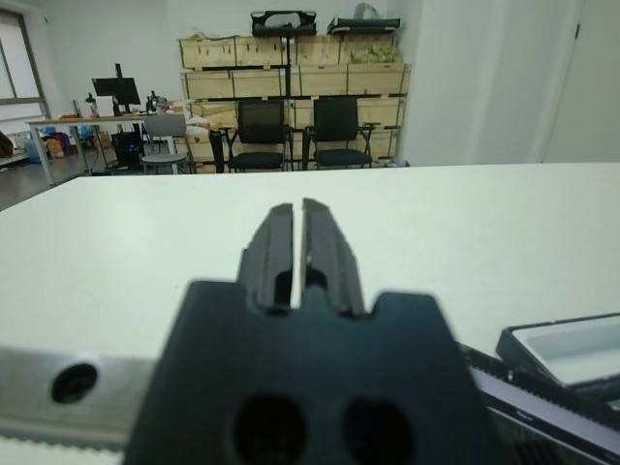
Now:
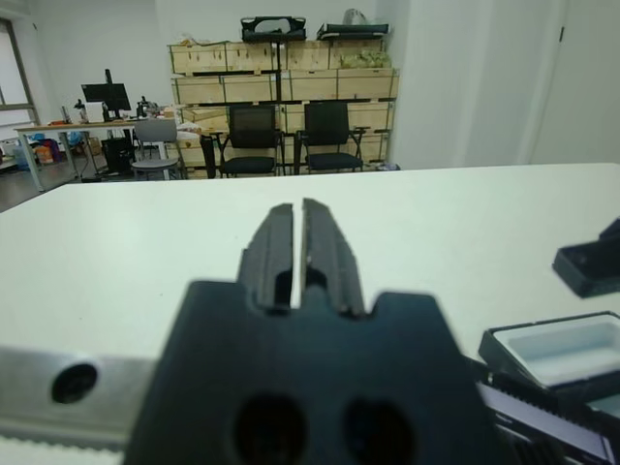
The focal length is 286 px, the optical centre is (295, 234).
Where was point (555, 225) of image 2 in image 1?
[572, 223]
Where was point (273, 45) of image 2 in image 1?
[283, 39]
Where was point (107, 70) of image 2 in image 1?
[117, 64]
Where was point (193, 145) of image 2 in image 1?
[202, 140]
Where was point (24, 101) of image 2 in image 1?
[36, 94]
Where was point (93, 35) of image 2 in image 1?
[104, 29]
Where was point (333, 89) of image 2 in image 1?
[343, 84]
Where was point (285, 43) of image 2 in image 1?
[295, 37]
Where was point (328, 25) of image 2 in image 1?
[339, 19]
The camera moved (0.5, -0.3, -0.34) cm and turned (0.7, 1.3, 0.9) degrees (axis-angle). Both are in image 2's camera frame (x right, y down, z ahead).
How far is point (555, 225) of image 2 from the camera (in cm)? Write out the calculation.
In image 1: (572, 223)
Lens distortion: small
Without the rotation = (572, 223) rotated by (-0.7, -1.3, -0.9) degrees = (559, 222)
Shift in x = 559 - 555 = 4 px, too small to triangulate
Depth by eye ≈ 39.1 cm
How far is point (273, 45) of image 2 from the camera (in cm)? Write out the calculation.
In image 1: (283, 39)
Lens distortion: small
Without the rotation = (283, 39) rotated by (-0.7, -1.3, -0.9) degrees = (274, 44)
Shift in x = 274 - 273 = 1 px, too small to triangulate
Depth by eye ≈ 275.6 cm
